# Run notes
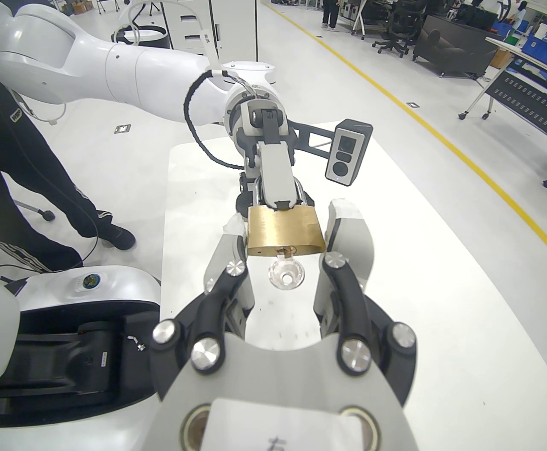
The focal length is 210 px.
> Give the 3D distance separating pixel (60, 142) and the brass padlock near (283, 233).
2.73 m
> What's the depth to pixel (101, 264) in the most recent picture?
1.17 m
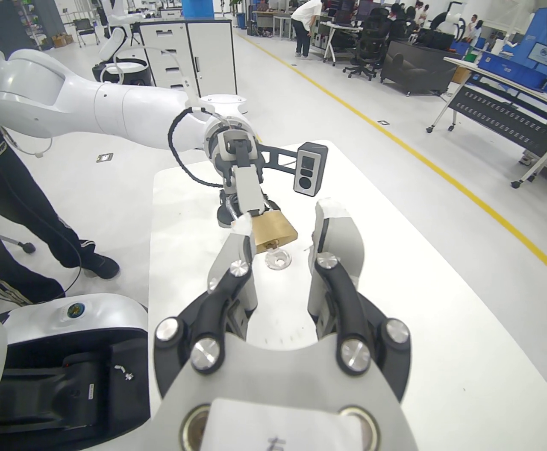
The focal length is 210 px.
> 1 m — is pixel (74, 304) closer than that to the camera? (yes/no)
yes
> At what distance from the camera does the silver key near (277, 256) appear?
0.42 m
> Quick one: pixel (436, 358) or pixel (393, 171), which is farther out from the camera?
pixel (393, 171)
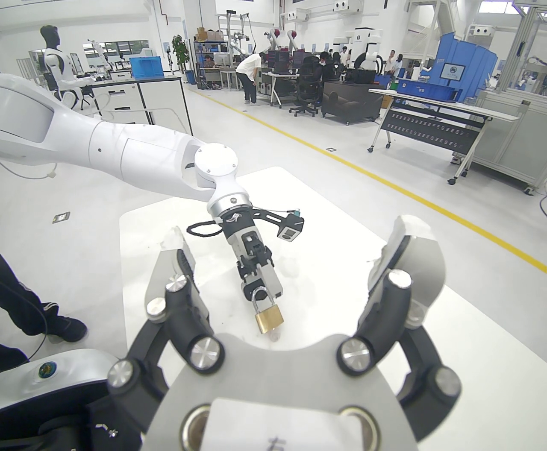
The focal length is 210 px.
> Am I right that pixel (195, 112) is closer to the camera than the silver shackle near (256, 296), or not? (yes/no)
no
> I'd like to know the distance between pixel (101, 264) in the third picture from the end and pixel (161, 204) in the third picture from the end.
0.51 m
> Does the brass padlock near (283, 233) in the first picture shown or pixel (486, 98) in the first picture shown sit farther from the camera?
pixel (486, 98) in the first picture shown
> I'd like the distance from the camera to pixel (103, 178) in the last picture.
2.32 m
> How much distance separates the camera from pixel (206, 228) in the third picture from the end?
0.43 m
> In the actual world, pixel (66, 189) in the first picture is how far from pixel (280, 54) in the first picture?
3.64 m
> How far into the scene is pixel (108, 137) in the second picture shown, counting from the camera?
2.15 m
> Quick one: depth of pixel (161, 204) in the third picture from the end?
1.43 m
